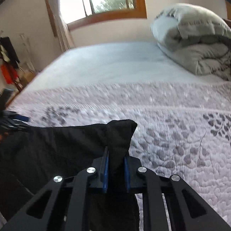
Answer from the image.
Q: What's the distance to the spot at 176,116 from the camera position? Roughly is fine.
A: 26 centimeters.
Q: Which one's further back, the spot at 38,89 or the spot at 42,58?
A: The spot at 42,58.
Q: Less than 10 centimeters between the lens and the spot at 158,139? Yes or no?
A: No.
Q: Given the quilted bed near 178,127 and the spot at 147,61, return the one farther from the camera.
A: The spot at 147,61.
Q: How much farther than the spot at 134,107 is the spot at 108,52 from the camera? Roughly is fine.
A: 52 centimeters.
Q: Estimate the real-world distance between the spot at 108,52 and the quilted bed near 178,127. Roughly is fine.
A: 86 centimeters.
